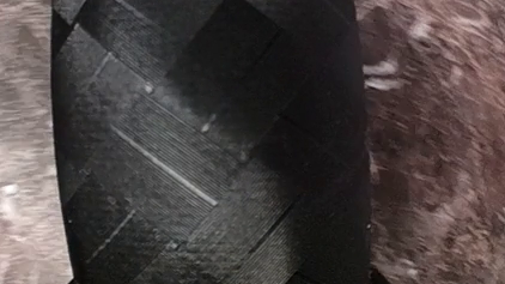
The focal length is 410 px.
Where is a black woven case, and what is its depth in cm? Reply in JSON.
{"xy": [204, 106], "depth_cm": 6.5}
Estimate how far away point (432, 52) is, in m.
0.19
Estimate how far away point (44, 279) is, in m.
0.16
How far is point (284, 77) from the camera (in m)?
0.07
